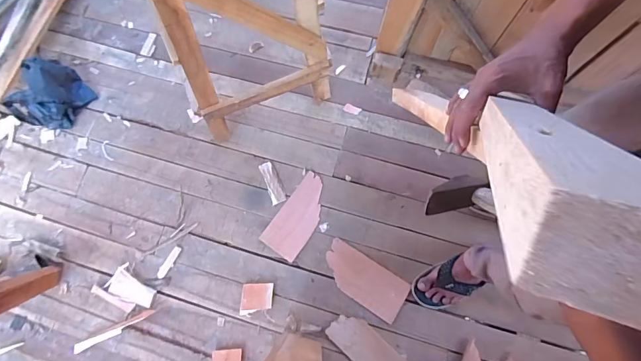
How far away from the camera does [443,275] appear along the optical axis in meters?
1.019

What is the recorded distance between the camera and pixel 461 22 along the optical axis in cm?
97.0

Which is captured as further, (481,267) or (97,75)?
(97,75)

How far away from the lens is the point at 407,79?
120.4 cm

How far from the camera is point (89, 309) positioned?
3.397 feet

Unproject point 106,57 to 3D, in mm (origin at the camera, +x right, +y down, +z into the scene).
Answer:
(-725, -415, 1248)

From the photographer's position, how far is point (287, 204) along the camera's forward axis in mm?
1090

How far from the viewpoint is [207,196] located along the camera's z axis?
111.2 cm

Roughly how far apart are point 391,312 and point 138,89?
1.033 metres

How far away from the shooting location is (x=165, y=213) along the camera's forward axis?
1.099m

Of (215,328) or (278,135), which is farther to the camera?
(278,135)

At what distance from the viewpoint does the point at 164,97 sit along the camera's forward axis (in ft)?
3.950

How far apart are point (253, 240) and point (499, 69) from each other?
0.824 m

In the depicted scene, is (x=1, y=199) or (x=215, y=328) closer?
(x=215, y=328)

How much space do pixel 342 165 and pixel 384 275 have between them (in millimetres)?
333

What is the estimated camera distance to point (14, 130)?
3.873ft

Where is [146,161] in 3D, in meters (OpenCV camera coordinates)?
(-0.535, -0.060, 1.148)

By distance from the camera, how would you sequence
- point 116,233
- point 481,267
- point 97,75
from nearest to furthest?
point 481,267
point 116,233
point 97,75

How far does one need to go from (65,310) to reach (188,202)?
438mm

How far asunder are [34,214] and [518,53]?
4.266 ft

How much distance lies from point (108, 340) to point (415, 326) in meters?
0.818

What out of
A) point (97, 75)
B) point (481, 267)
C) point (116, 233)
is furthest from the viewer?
point (97, 75)

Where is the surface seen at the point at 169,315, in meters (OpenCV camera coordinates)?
(-0.410, 0.365, 1.028)
